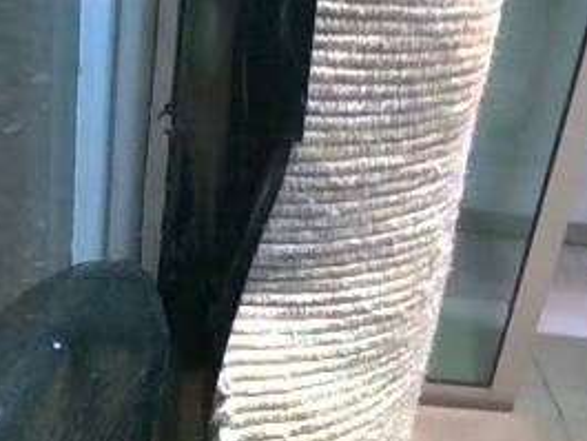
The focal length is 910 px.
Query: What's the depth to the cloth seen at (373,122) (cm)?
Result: 8.8
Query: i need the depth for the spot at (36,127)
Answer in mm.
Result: 96
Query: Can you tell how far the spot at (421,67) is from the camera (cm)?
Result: 8.7
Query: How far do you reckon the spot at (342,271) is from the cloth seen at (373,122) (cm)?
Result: 1.7
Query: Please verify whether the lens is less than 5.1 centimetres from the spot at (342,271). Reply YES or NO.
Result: NO
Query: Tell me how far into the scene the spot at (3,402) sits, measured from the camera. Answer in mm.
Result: 70
